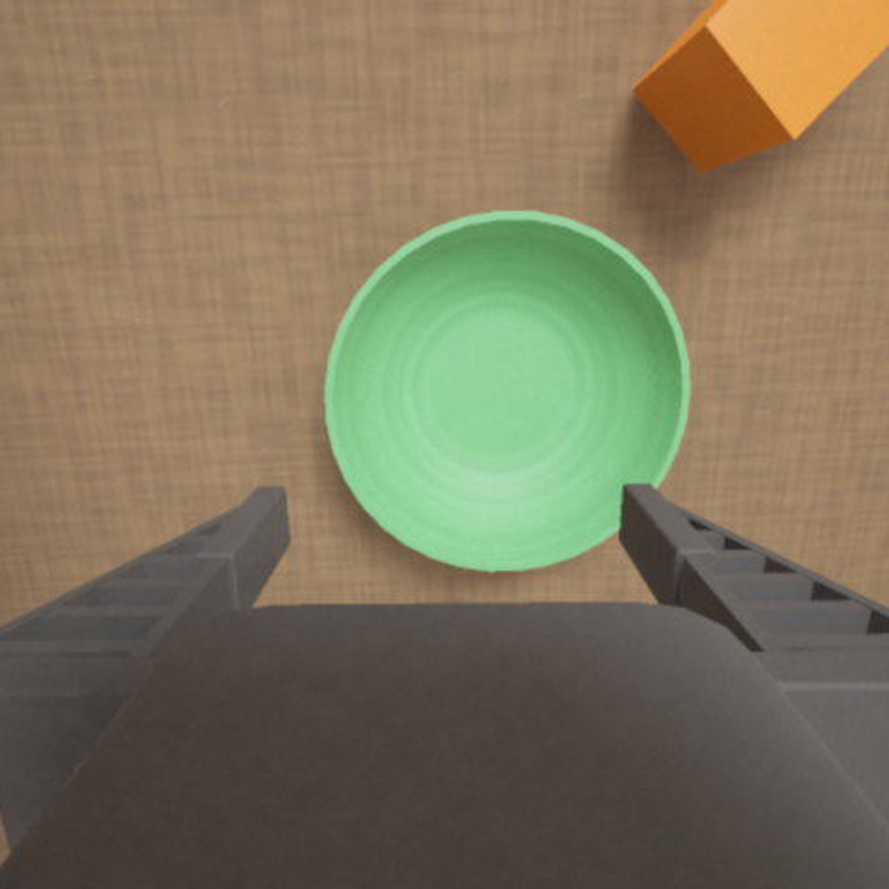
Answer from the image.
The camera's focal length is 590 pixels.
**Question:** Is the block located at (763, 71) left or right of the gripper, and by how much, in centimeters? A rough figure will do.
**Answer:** right by 10 centimeters

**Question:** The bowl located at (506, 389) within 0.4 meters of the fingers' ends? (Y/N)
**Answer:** Y

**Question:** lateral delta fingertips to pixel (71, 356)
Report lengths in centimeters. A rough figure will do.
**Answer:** left by 18 centimeters

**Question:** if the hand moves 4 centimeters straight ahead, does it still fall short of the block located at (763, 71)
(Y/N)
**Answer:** Y

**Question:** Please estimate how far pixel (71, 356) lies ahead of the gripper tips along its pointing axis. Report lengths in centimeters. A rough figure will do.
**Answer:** 15 centimeters

